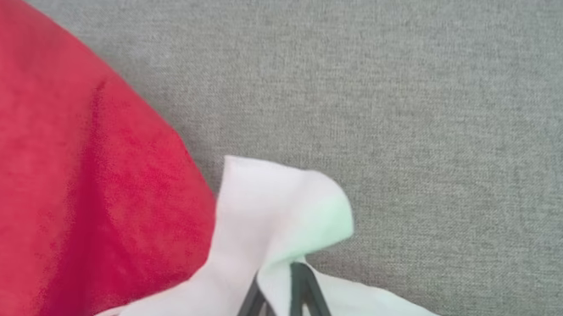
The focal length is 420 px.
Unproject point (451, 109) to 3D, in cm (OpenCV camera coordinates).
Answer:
(7.3, -2.0, 18.6)

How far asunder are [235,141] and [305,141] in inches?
1.20

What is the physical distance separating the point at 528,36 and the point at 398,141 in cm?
8.3

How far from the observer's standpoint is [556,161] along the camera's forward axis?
0.567ft

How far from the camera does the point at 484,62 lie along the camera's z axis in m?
0.196

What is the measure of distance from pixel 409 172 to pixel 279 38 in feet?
0.293

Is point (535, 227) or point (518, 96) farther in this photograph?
point (518, 96)

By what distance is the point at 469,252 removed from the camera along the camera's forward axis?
15.8 centimetres

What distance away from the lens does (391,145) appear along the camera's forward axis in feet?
0.590

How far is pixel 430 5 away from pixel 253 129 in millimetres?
105

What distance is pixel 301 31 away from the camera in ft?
0.693

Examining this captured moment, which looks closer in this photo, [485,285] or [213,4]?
[485,285]

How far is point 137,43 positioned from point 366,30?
0.110 meters

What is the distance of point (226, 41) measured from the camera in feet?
0.693

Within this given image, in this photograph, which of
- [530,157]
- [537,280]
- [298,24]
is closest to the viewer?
[537,280]

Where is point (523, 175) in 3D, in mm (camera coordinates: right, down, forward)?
(99, 7, 171)

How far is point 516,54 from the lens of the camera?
0.649ft

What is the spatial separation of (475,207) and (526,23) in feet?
0.321

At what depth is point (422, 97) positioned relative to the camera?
18.9 centimetres

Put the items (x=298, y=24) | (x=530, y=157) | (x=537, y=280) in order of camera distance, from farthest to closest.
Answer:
(x=298, y=24) → (x=530, y=157) → (x=537, y=280)

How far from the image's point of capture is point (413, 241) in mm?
161

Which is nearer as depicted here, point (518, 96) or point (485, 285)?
point (485, 285)

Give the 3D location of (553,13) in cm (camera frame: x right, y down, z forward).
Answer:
(12.8, -6.7, 20.8)
